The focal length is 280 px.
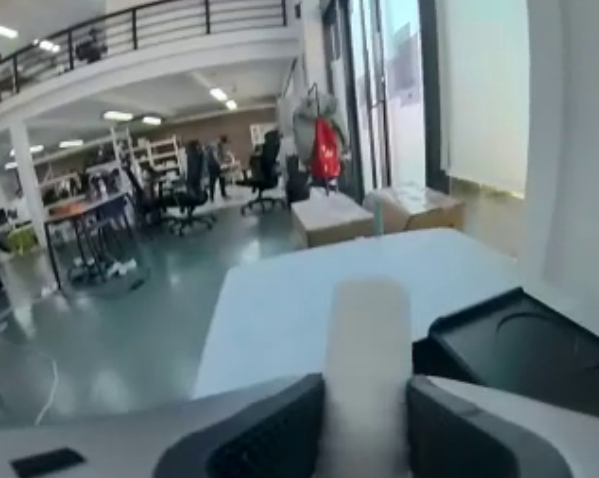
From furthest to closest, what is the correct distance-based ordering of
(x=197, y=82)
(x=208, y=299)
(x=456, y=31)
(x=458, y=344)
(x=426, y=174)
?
(x=197, y=82) → (x=208, y=299) → (x=426, y=174) → (x=456, y=31) → (x=458, y=344)

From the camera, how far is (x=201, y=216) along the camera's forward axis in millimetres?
4584

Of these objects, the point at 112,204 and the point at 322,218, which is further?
the point at 112,204

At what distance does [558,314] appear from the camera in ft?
0.74

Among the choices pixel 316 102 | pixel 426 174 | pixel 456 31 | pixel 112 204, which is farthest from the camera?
pixel 112 204

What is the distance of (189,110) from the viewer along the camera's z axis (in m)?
4.98

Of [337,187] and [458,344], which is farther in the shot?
[337,187]

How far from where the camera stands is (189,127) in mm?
5084

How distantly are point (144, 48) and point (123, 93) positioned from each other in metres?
0.94

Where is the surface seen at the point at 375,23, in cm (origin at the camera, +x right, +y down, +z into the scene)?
(53.3, -178.9, 197.5)

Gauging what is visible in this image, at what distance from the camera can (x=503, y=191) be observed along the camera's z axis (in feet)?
3.83

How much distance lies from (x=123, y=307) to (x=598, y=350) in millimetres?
2957

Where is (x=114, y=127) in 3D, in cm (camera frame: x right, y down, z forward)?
(-355.2, -204.3, 499.7)

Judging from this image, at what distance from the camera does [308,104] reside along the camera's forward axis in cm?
299.7

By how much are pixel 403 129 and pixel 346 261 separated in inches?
64.81

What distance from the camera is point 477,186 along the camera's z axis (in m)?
1.35

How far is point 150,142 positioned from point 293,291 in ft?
18.67

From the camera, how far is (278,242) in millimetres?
3167

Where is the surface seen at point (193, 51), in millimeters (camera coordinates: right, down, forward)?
(-1826, -2969, 4204)

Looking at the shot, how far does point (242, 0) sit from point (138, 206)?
3651 mm

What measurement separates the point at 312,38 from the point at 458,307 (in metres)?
4.24

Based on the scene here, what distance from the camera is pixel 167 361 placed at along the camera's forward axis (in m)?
1.69

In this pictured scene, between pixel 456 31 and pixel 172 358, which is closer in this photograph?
pixel 456 31
